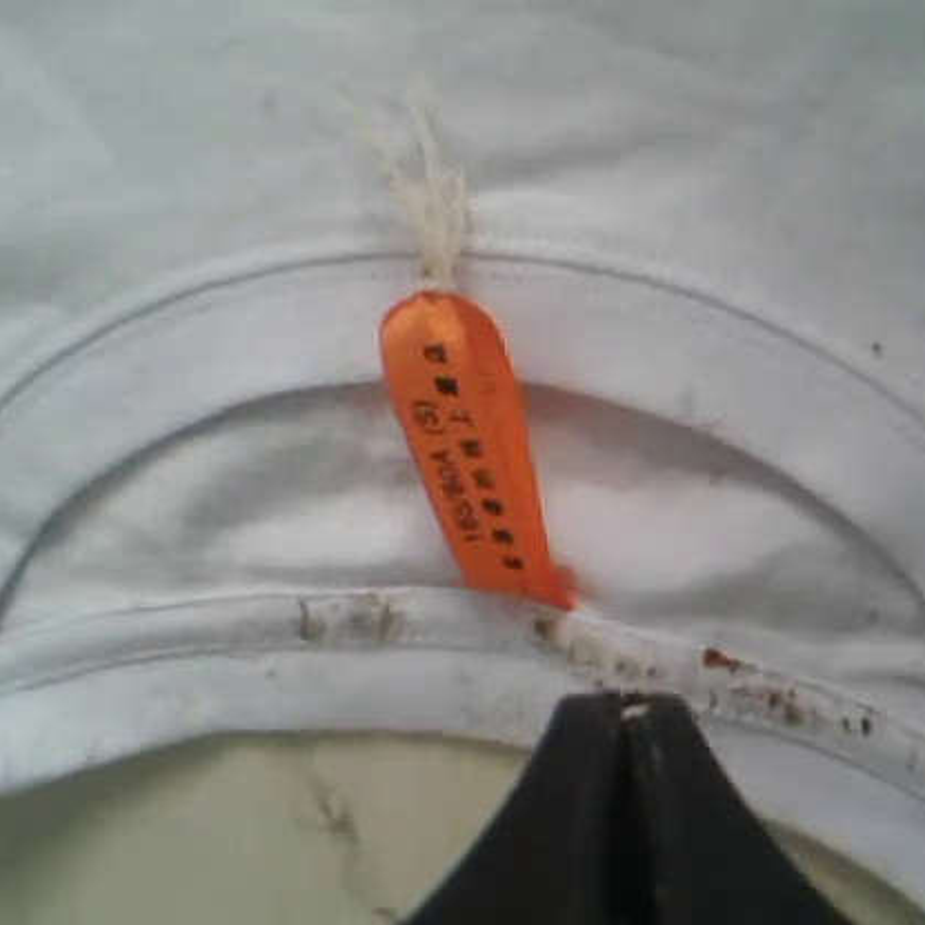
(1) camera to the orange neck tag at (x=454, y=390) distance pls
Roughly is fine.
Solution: approx. 0.15 m
